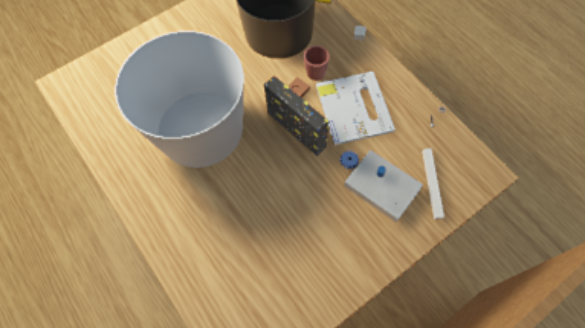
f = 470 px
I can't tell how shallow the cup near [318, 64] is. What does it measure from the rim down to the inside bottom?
5.8 centimeters.
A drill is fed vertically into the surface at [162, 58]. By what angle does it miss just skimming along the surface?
7°.
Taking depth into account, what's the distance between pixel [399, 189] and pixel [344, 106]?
22.8 centimeters.
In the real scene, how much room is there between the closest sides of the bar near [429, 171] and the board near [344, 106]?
7.4 centimeters.
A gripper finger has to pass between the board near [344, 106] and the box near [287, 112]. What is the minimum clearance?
1.8 centimeters.
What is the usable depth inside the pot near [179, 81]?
17.7 centimeters.
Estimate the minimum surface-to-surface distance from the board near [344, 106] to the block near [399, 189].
3.9 centimeters.
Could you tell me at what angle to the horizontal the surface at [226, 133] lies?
82°.
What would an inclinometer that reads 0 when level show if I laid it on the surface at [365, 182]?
0°.
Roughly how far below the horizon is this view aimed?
66°.
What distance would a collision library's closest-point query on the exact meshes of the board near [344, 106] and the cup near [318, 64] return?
1.1 centimeters.
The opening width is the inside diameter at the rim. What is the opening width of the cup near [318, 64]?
4.9 centimeters.
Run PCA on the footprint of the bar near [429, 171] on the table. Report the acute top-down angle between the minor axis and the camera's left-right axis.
1°.
